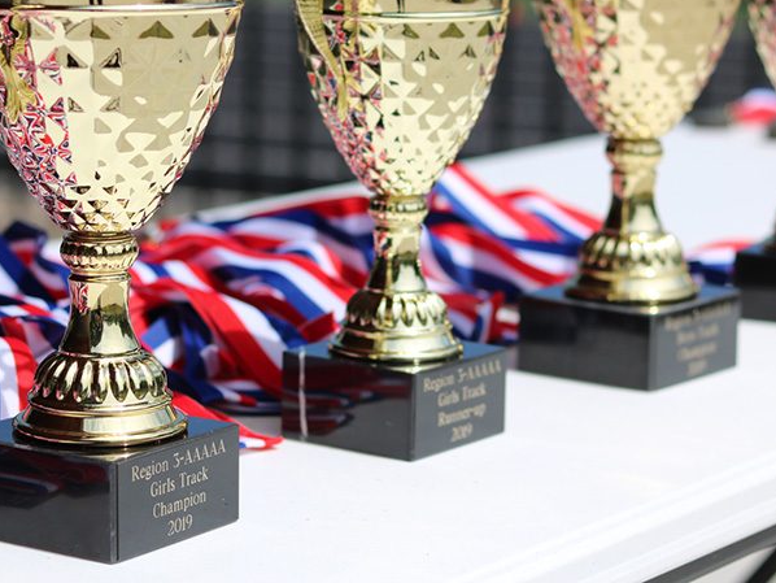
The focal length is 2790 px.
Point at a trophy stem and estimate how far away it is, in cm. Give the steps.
Pixel: (99, 360)
Edge pixels: (99, 235), (101, 446)
Apparent span = √((101 - 99)² + (446 - 235)²) = 211 px
Actual span ≈ 10.6 cm
Distance = focal length × actual span / apparent span = 2790 × 10.6 / 211 = 140.2 cm
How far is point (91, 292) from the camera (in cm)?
141.8
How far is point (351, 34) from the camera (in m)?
1.525
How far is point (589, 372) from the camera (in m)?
1.743
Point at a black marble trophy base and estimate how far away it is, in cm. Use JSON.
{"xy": [95, 491], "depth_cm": 136.3}
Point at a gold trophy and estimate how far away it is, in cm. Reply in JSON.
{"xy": [96, 170], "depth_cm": 138.5}
